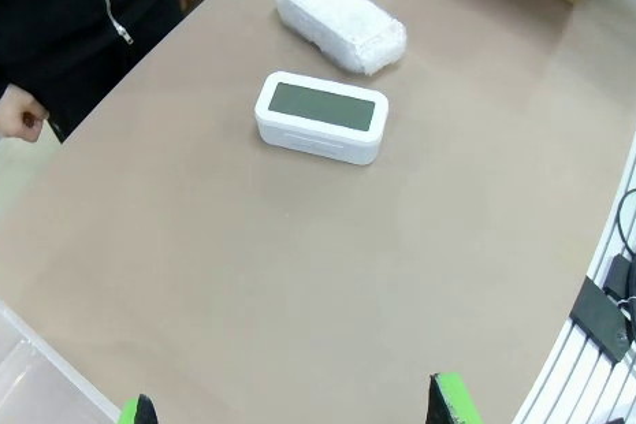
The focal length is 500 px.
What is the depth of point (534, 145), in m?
0.516
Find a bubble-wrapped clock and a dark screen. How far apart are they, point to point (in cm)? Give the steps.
Bubble-wrapped clock: pixel (339, 21), depth ~ 52.9 cm
Dark screen: pixel (324, 116), depth ~ 49.6 cm
Offset in the image plane ~ 13.3 cm
Depth offset = 52.9 - 49.6 = 3.3 cm
Distance = sqrt(offset in the image plane**2 + depth offset**2) = sqrt(13.3**2 + 3.3**2) = 13.7 cm
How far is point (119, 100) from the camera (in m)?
0.584
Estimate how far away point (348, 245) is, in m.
0.499
